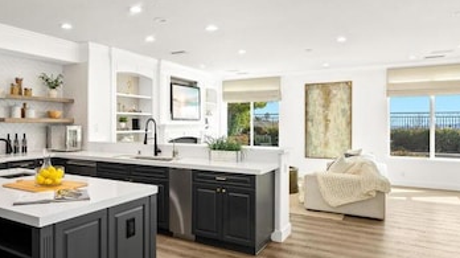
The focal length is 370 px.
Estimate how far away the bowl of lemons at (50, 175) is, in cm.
260.7
